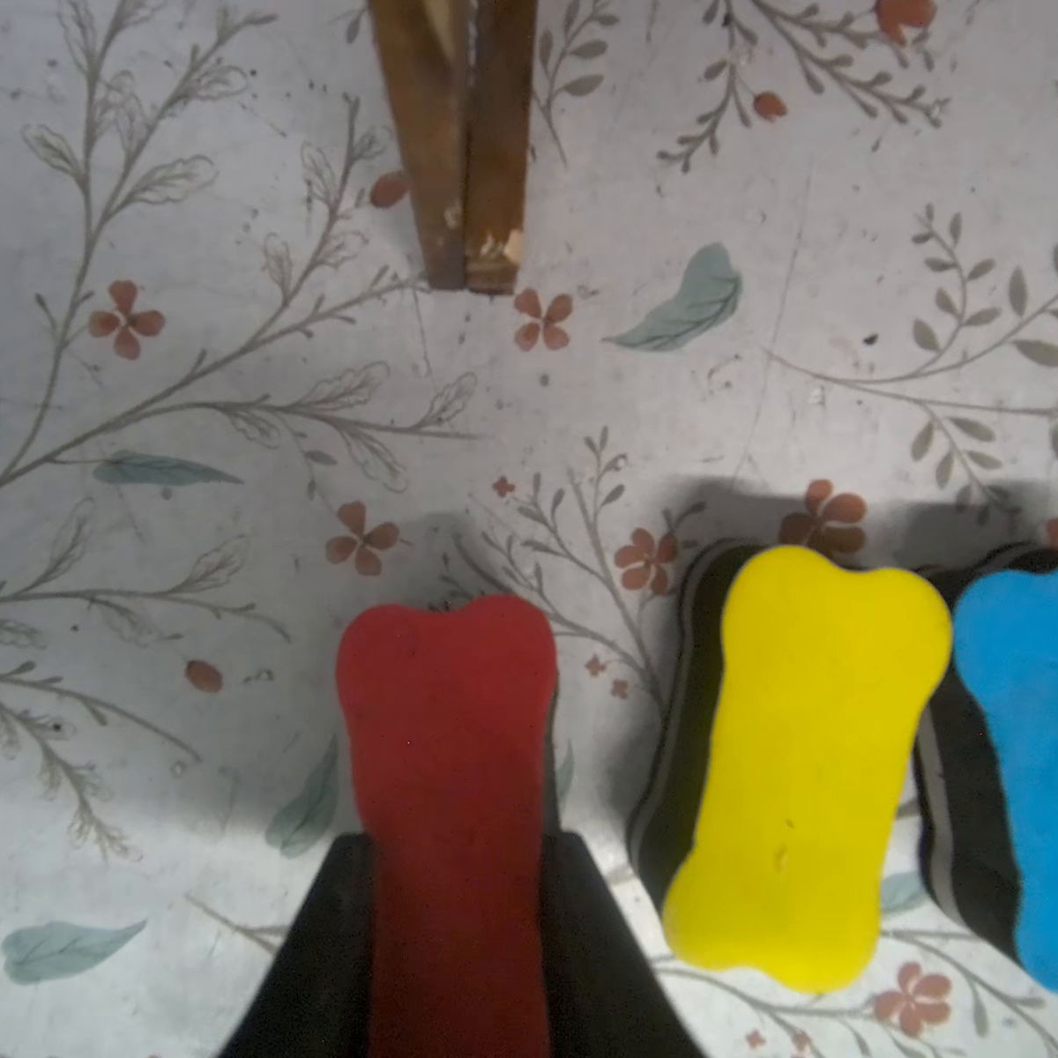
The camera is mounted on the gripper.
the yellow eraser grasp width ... 33 mm
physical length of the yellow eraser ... 67 mm
